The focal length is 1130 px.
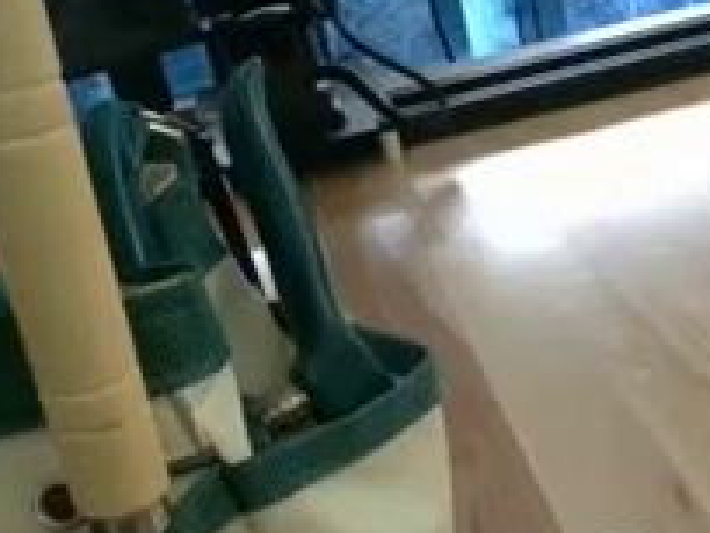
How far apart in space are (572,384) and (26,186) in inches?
10.49

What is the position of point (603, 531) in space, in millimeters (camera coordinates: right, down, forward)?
(77, 81, 336)

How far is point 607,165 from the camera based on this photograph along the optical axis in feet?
2.023

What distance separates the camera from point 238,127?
0.271 m

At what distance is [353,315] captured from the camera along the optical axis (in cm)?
51.7

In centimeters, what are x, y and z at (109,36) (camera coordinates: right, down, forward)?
(-10.4, -10.0, 54.3)

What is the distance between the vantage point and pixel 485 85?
0.773m

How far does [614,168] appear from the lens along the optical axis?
0.610m

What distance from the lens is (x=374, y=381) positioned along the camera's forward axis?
0.267 m

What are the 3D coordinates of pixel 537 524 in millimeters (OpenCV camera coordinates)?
(58, 81, 347)

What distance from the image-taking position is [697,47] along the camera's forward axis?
2.414ft

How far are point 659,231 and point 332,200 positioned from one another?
0.681 feet

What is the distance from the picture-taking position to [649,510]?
339 mm

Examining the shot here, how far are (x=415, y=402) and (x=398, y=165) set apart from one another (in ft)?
1.447

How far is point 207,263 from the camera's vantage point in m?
0.269

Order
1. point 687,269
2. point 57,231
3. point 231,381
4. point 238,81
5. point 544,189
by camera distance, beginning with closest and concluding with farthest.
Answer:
1. point 57,231
2. point 231,381
3. point 238,81
4. point 687,269
5. point 544,189

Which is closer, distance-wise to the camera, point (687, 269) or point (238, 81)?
point (238, 81)

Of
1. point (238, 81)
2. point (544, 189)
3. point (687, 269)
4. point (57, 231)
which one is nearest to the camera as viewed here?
point (57, 231)

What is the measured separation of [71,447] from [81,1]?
0.365 metres

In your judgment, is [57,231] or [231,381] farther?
[231,381]

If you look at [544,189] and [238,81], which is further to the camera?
[544,189]

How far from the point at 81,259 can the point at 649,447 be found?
0.230m

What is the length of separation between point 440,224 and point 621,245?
107 millimetres
